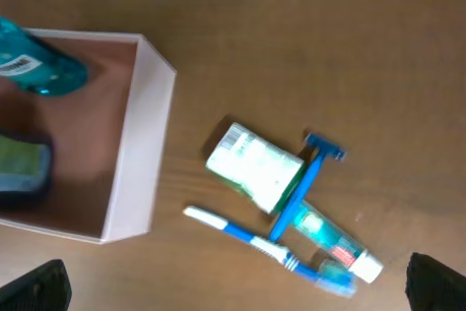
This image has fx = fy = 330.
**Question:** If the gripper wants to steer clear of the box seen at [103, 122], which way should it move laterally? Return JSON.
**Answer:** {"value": "right"}

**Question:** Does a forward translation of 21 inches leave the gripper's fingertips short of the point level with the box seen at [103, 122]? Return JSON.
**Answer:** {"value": false}

